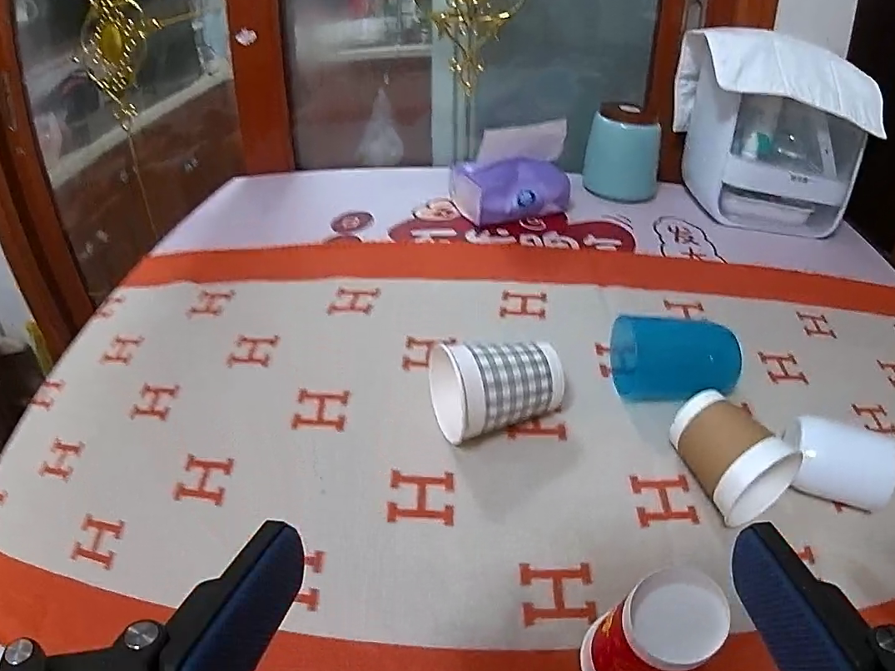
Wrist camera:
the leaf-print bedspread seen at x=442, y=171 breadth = Can't see any leaf-print bedspread
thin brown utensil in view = 0
can see the cups = 1
